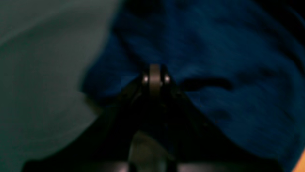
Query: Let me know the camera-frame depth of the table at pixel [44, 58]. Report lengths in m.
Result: 0.159 m
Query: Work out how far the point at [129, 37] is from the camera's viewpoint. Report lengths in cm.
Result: 14.3 cm
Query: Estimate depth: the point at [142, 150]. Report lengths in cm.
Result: 14.6 cm
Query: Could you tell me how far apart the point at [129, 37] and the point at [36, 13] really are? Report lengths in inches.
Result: 4.6 in
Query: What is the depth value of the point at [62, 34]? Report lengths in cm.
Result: 15.4 cm
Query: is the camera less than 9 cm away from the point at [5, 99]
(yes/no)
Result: no
